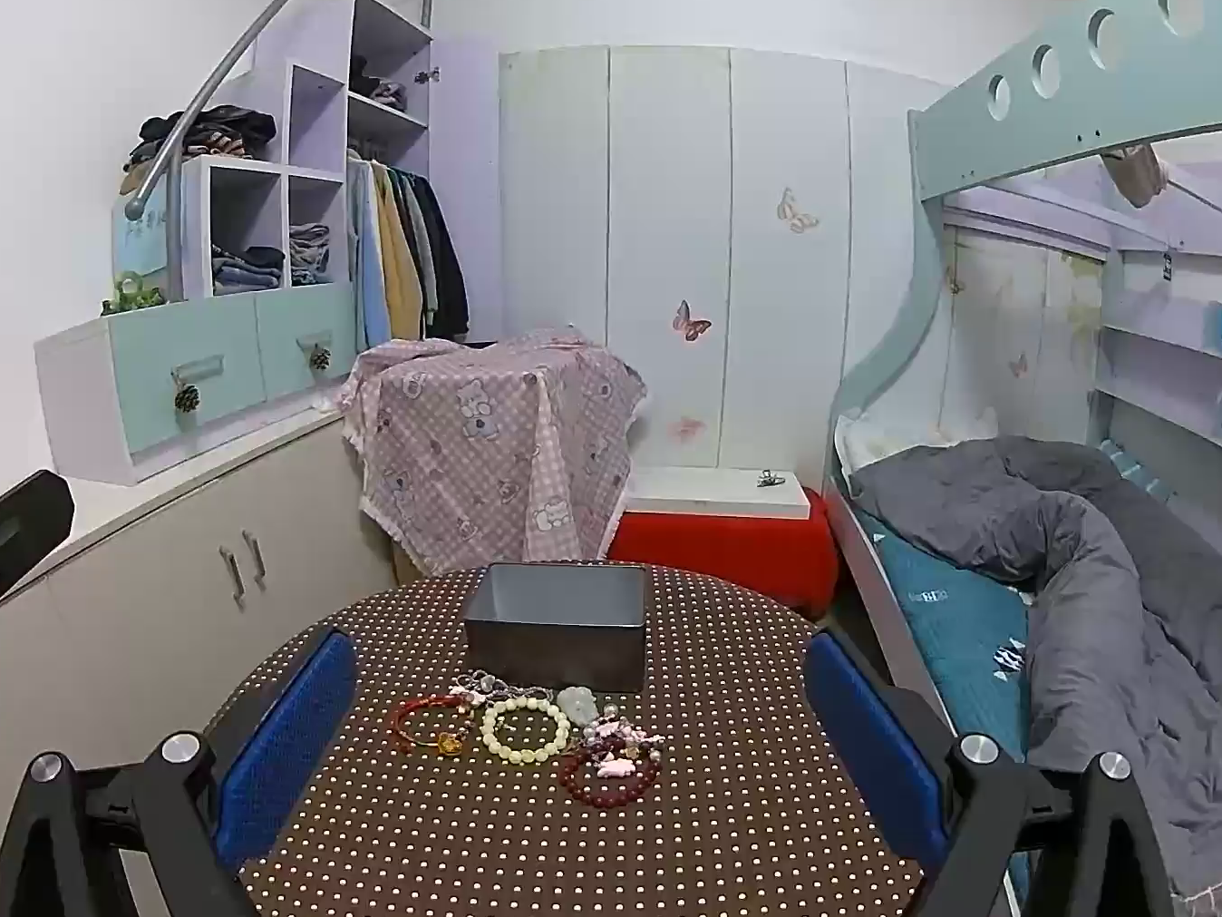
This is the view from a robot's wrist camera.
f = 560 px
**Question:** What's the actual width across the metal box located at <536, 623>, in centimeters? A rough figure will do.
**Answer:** 14 centimeters

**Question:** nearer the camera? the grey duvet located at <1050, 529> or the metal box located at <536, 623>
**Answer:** The metal box

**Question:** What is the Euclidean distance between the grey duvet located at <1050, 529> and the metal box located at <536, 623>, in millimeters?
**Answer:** 1083 millimeters

